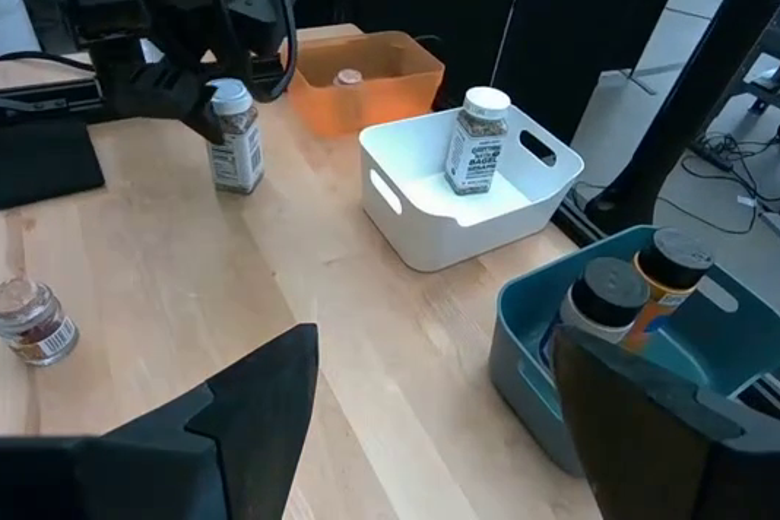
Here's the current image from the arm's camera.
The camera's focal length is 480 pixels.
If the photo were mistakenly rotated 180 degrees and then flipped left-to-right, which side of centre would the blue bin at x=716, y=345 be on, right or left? Right.
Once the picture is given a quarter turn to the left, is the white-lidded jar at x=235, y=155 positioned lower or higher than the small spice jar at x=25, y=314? Higher.
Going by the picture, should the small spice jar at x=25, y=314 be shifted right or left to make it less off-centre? Right.
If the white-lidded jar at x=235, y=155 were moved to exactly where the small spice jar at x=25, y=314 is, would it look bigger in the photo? Yes.
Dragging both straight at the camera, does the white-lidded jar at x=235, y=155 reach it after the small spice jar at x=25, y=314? Yes.
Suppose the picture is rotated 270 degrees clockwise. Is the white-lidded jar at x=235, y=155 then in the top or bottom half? Bottom.
